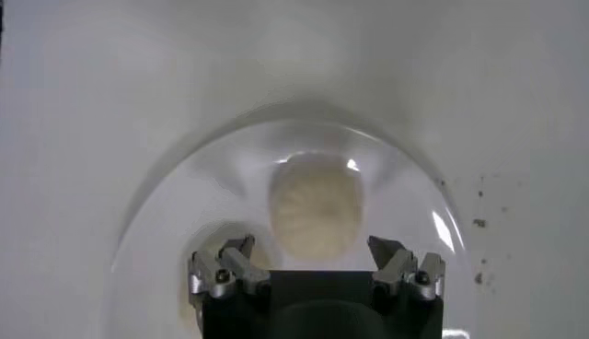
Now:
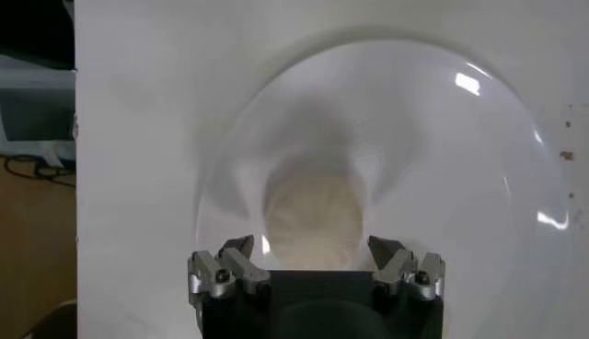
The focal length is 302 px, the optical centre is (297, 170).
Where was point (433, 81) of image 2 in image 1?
[348, 157]
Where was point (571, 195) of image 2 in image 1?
[483, 261]
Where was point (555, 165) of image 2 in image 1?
[467, 233]
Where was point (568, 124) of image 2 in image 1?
[481, 194]
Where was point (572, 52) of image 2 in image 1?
[483, 127]
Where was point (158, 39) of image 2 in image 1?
[83, 108]
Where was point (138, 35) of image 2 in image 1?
[63, 104]
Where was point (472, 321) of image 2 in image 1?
out of view
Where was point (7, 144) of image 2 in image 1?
out of view
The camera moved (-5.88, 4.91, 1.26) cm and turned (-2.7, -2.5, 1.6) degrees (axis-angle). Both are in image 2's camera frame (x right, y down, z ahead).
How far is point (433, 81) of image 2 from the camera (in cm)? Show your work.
Same point in image 1: (348, 157)
Lens distortion: small
With the camera's turn undone = (348, 157) rotated by (2.7, 2.5, -1.6) degrees = (361, 141)
Parallax in x = 361 - 433 = -72 px
Pixels from centre = 361 - 297 = 64 px
Depth = (focal length * move right - pixels from centre * move ahead) / parallax = (302 * (-5.88) - 64 * 1.26) / (-72) = (-1775.76 - 80.64) / (-72) = -1856.4 / (-72) = 25.8 cm
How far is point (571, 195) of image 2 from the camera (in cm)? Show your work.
Same point in image 1: (483, 261)
Lens distortion: small
With the camera's turn undone = (483, 261) rotated by (2.7, 2.5, -1.6) degrees = (501, 243)
Parallax in x = 501 - 571 = -70 px
Pixels from centre = 501 - 297 = 204 px
Depth = (focal length * move right - pixels from centre * move ahead) / parallax = (302 * (-5.88) - 204 * 1.26) / (-70) = (-1775.76 - 257.04) / (-70) = -2032.8 / (-70) = 29.0 cm
